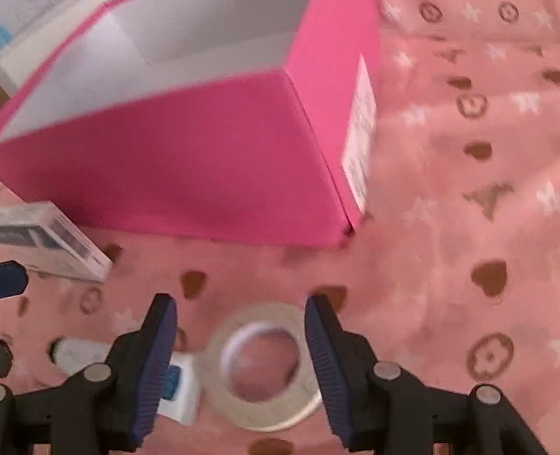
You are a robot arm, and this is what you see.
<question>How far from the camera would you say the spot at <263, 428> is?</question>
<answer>13.1 centimeters.</answer>
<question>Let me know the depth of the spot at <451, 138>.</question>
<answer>18.9 centimeters.</answer>
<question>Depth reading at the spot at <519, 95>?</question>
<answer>18.0 centimeters.</answer>
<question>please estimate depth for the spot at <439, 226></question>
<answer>16.2 centimeters.</answer>
